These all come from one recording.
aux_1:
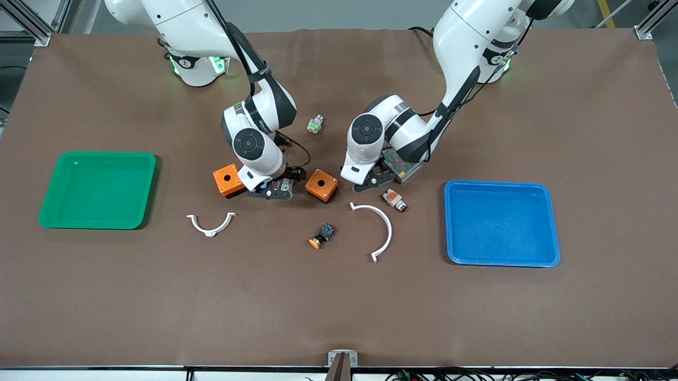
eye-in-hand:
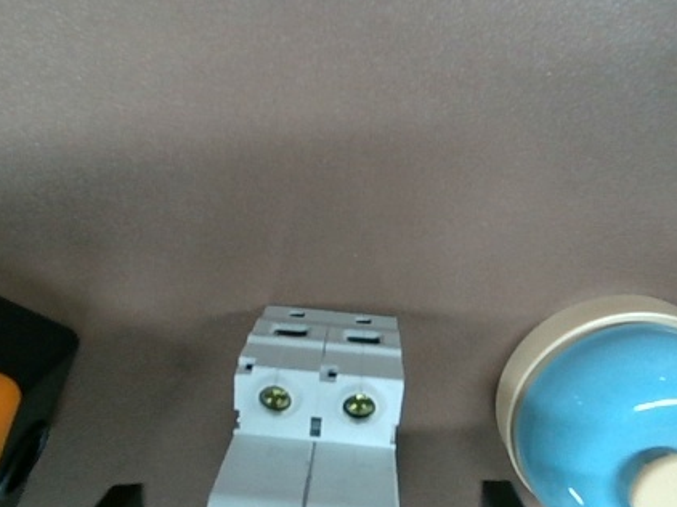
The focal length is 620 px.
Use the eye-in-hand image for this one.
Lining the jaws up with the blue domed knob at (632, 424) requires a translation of 2.8 inches to the right and 1.2 inches up.
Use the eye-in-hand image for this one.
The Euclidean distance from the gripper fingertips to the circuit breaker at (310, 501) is 2.0 inches.
